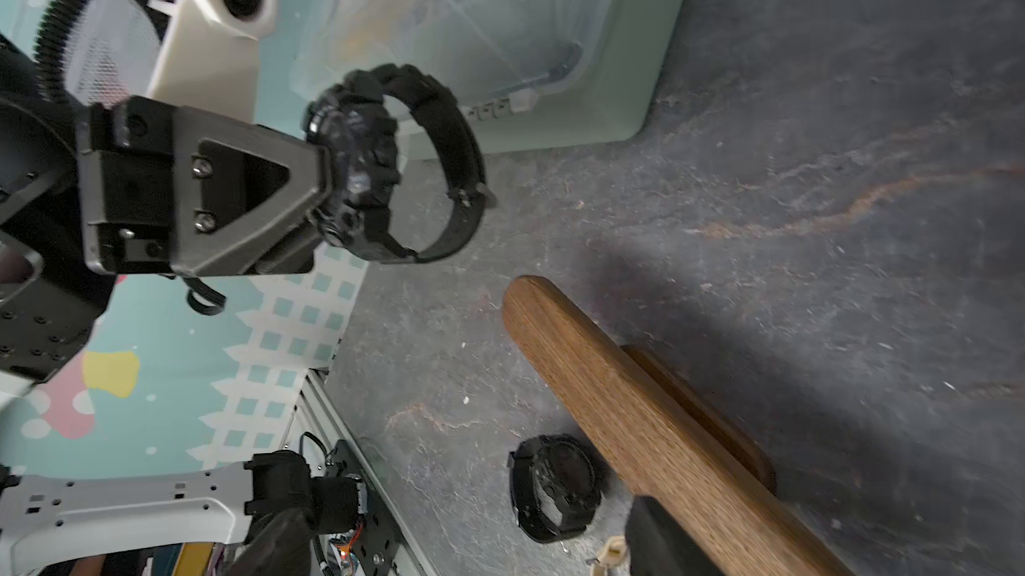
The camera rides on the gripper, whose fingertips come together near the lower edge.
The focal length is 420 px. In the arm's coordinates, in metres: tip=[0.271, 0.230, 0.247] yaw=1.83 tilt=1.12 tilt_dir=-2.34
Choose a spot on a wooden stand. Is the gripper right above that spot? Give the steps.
Wooden stand: pixel (682, 447)
Going straight down, the gripper lands at: (712, 527)
Error right in the picture ≈ -0.005 m
Error up in the picture ≈ 0.033 m
Picture right, in the arm's axes = (cos(yaw), sin(yaw)) = (cos(1.83), sin(1.83)) = (-0.256, 0.967)
Picture up, in the arm's axes = (-sin(yaw), cos(yaw)) = (-0.967, -0.256)
Move = error right × picture right + error up × picture up = -0.005 × (-0.256, 0.967) + 0.033 × (-0.967, -0.256) = (-0.031, -0.013) m
Goal = tip + move = (0.271, 0.230) + (-0.031, -0.013) = (0.240, 0.217) m
Distance to move = √((-0.031)² + (-0.013)²) = 0.034 m
Lined up (within 0.02 m)? 0.034 ≥ 0.02, so no
